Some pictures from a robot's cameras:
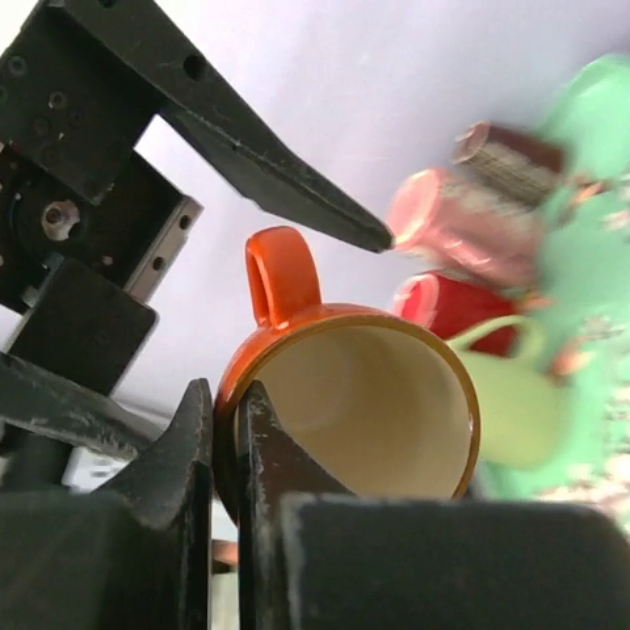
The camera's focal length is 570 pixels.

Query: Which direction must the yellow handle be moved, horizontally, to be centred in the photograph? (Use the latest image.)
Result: left
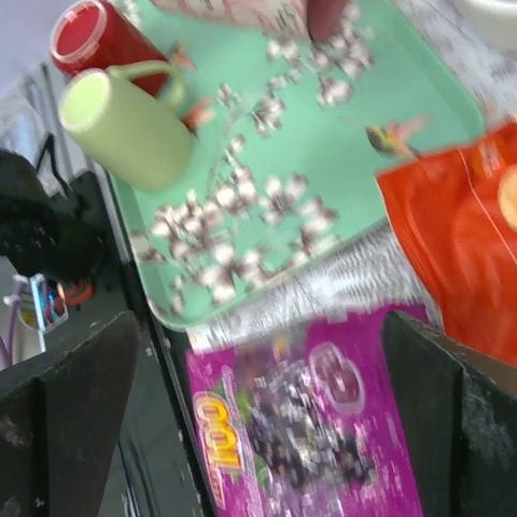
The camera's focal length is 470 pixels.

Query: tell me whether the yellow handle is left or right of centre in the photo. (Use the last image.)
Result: left
